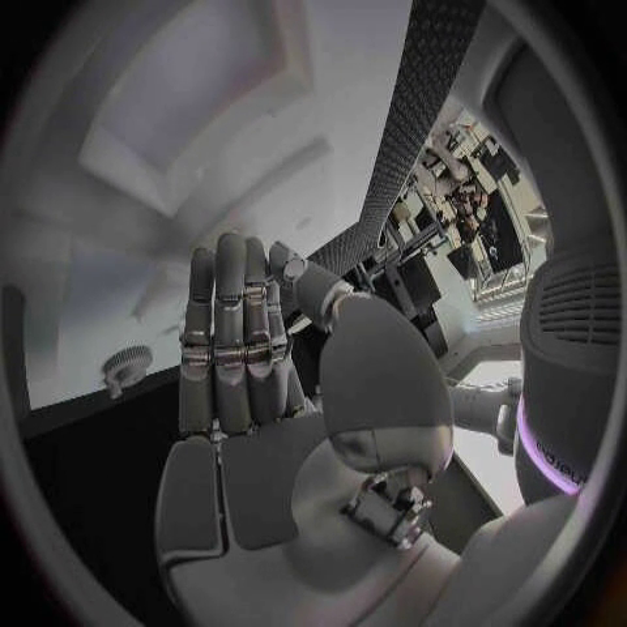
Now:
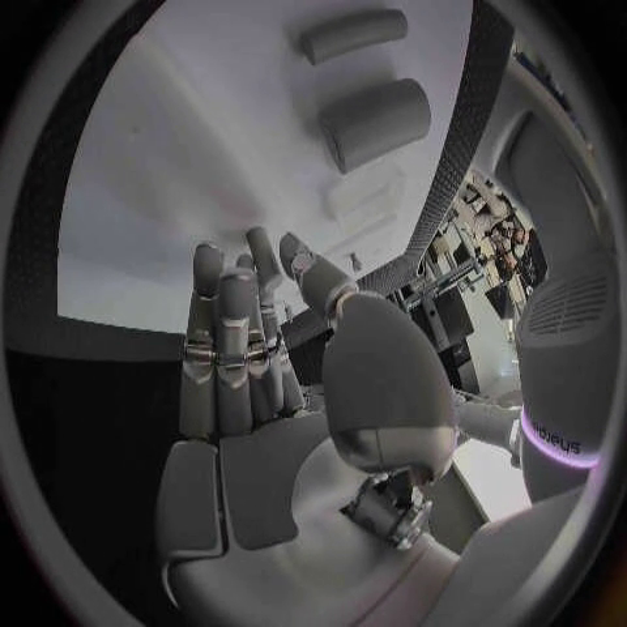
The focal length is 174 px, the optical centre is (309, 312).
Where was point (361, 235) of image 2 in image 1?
[258, 197]
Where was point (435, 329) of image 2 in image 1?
[400, 298]
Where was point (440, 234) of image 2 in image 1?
[401, 200]
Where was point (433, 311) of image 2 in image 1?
[397, 280]
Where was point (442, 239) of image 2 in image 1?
[402, 205]
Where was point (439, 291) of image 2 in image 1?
[402, 259]
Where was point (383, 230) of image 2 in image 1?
[309, 181]
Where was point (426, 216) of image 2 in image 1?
[390, 160]
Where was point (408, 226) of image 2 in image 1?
[360, 175]
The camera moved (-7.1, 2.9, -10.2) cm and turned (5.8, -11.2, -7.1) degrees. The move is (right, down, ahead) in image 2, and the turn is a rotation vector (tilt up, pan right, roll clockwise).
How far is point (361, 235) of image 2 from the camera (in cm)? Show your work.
In image 1: (258, 197)
Lens distortion: too large to triangulate
Estimated depth ≈ 20.8 cm
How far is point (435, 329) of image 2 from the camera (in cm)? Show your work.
In image 1: (400, 298)
Lens distortion: too large to triangulate
Estimated depth ≈ 106.4 cm
